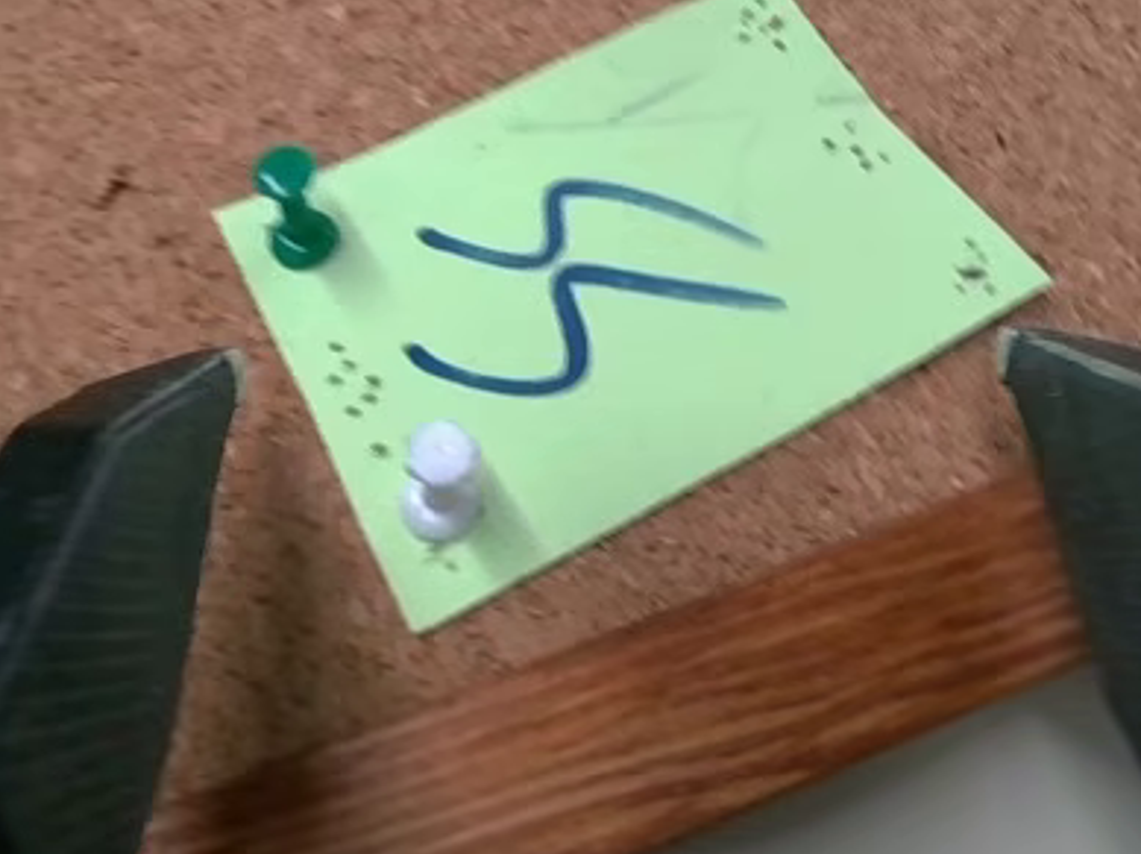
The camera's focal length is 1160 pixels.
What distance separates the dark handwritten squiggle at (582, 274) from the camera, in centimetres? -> Estimated at 12.7 centimetres.
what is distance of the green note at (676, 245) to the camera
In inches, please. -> Around 5.1 inches.
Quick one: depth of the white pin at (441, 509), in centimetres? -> Roughly 11.1 centimetres.
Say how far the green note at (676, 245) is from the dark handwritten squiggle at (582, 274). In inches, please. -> My estimate is 0.4 inches.
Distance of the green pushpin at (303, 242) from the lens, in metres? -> Estimated at 0.125 metres.
